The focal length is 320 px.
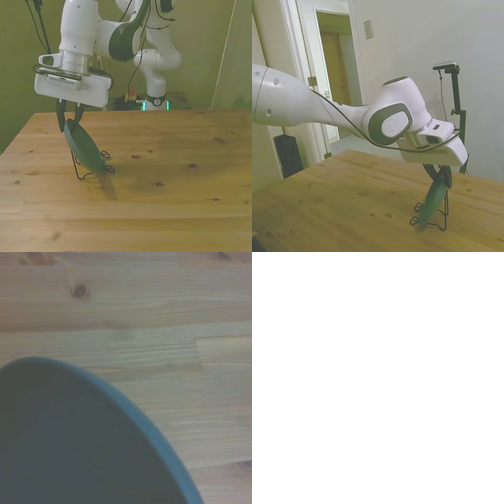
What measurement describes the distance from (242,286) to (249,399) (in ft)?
0.482

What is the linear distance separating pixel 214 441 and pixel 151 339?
0.406 feet

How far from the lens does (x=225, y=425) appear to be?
1.101 feet

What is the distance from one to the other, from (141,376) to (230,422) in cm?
10.4

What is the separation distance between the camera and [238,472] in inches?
12.63

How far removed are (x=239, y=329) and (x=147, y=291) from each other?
0.380ft

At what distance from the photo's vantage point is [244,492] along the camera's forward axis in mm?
315

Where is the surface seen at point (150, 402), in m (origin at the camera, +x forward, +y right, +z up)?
(0.325, 0.024, -0.025)

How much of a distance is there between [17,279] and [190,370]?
205 millimetres

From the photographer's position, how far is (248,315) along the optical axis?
1.292 feet

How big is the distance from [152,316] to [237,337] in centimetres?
10.2

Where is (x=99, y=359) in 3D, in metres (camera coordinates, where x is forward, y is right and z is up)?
(0.328, -0.027, 0.019)

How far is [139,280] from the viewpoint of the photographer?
0.374 meters

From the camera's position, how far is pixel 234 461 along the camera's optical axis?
324 mm

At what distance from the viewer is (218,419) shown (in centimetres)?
33.6

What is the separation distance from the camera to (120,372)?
32.8 centimetres

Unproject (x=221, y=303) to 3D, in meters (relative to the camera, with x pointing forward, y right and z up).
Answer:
(0.391, 0.114, 0.089)

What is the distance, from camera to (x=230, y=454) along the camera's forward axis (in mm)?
325
